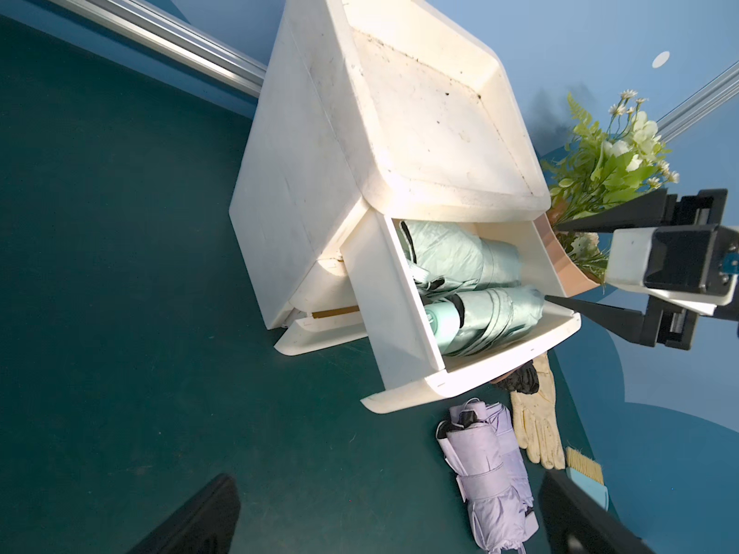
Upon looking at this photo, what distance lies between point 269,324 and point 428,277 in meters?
0.202

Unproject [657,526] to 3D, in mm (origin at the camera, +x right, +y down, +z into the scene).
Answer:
(548, 443, 525)

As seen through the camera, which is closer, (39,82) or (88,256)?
(88,256)

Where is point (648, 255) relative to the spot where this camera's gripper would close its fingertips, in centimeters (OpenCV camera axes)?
(17.2, -6.8, 9.5)

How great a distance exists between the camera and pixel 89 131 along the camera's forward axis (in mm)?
369

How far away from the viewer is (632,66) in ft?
1.738

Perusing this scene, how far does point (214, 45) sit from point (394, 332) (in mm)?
421

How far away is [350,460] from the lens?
350 mm

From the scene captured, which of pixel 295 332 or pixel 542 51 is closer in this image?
pixel 295 332

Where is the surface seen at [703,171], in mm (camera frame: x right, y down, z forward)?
(647, -190, 563)

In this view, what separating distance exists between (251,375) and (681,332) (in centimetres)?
37.6

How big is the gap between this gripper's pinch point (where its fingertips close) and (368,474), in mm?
307

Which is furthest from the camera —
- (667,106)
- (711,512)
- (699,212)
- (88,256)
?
(667,106)

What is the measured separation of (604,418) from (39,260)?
0.910 metres

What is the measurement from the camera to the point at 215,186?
0.417m

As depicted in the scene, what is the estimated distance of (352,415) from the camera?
1.231ft

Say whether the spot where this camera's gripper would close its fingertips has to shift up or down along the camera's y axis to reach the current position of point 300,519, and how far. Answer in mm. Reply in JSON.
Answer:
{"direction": "down", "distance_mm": 171}

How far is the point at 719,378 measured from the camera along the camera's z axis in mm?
491

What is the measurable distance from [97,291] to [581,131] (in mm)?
673

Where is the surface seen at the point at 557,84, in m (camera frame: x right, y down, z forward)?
(0.340, -0.322, 0.550)

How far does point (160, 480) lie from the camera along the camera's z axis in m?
0.268

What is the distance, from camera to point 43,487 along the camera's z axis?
23.7 cm

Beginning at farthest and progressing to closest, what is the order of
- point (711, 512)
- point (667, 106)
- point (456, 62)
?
point (667, 106)
point (711, 512)
point (456, 62)

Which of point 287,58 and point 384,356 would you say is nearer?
point 384,356

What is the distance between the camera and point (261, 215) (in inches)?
13.00

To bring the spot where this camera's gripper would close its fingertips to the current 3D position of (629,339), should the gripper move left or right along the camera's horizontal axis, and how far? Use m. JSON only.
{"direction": "right", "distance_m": 0.184}

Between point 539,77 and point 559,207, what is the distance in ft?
0.701
